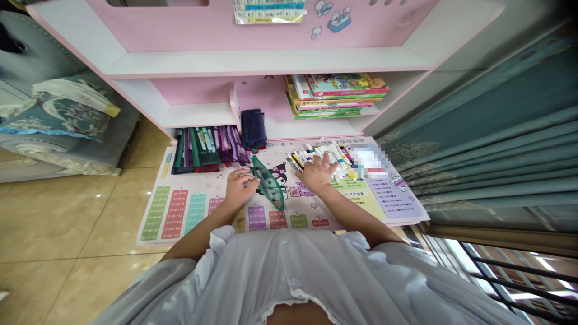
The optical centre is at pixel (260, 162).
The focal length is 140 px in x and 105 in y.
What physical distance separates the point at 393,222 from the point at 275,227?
13.85 inches

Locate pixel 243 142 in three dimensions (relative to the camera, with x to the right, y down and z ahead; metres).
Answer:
(-0.059, -0.090, 0.477)

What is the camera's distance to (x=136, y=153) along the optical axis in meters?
1.234

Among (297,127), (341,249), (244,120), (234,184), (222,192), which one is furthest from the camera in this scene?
(297,127)

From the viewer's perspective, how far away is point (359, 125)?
59.4 cm

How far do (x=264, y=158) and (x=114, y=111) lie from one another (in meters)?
1.198

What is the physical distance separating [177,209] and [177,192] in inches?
2.68

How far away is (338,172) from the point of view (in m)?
0.444

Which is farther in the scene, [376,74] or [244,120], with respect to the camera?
[244,120]

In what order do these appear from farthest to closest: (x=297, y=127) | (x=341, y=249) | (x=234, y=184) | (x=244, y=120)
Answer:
(x=297, y=127)
(x=244, y=120)
(x=234, y=184)
(x=341, y=249)

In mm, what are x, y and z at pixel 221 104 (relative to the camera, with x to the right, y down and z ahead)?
(-150, -288, 526)

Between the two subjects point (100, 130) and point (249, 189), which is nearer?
point (249, 189)

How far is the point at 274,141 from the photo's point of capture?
55.8 centimetres

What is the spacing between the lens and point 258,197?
43.5 centimetres

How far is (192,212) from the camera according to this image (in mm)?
405

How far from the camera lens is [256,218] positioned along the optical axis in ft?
1.311

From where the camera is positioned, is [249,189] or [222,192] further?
[222,192]

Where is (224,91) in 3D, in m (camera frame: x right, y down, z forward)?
(-0.130, -0.331, 0.489)

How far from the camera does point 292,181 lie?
46.5cm

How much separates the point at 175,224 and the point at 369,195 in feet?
1.951

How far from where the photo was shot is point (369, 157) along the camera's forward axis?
0.513 meters

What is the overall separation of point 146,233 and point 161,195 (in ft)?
0.430

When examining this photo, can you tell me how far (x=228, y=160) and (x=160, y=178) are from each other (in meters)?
0.236
